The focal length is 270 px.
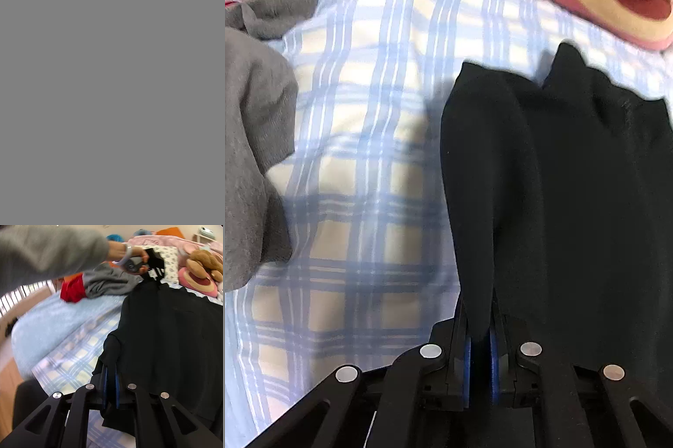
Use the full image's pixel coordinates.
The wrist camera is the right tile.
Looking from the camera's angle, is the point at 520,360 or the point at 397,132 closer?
the point at 520,360

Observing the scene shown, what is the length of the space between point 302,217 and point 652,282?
1.022 ft

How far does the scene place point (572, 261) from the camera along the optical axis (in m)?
0.193

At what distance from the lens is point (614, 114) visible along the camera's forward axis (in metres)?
0.227

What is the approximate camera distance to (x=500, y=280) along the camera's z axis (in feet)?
0.506

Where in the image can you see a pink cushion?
(597, 3)

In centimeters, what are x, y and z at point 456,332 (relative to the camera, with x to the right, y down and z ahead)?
(0.2, 3.7, 8.6)

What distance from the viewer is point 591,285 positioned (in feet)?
0.617

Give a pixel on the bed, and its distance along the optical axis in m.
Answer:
(365, 148), 0.211 m

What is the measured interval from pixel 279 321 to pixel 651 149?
0.419 m

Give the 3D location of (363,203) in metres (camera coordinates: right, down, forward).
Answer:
(-0.068, -0.016, 0.207)

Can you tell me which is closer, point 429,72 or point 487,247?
point 487,247

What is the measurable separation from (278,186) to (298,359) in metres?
0.143

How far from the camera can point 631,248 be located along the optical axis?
7.80 inches

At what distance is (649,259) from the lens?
196mm

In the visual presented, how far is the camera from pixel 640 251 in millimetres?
198

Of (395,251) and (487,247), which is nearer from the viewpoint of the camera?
(487,247)

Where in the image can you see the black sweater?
(593, 200)

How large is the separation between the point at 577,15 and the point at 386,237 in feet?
1.383

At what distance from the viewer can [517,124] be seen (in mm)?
166
